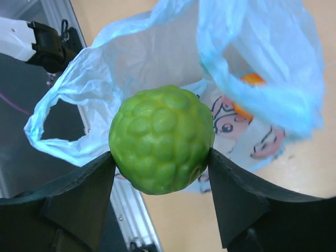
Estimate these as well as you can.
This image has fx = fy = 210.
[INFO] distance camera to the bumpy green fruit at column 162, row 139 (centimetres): 11.8
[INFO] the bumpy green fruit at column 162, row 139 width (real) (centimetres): 6.9
